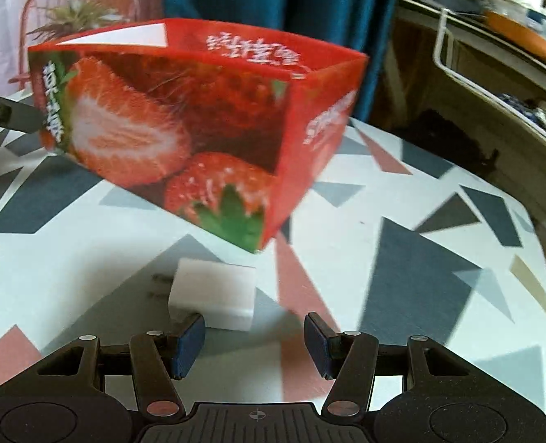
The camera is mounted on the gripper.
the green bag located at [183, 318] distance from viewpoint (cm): Not in frame.
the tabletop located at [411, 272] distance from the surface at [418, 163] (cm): 24.2
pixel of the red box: [195, 125]
